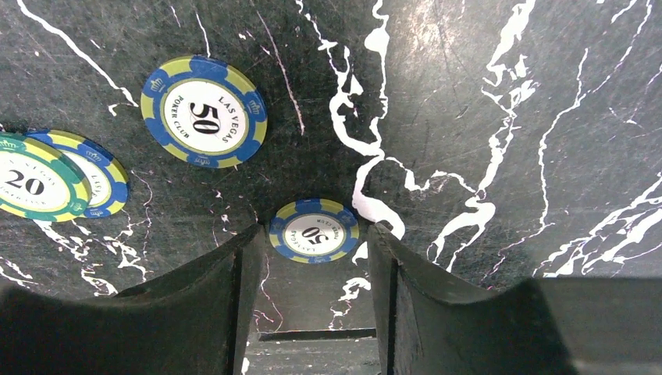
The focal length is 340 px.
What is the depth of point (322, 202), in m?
0.14
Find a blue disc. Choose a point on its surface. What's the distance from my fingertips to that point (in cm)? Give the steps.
Where the fingertips would meet: pixel (313, 231), depth ≈ 14.9 cm
Blue disc: pixel (201, 99), depth ≈ 10.7 cm
Forward = object depth - fingertip depth = 10.7 - 14.9 = -4.2 cm
Right of the fingertips ≈ -3.3 cm
Down from the fingertips ≈ -4.6 cm
Distance = √(forward² + right² + down²) = √((-4.2)² + (-3.3)² + (-4.6)²) = 7.0 cm
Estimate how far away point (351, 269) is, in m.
0.17
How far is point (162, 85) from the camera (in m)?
0.10
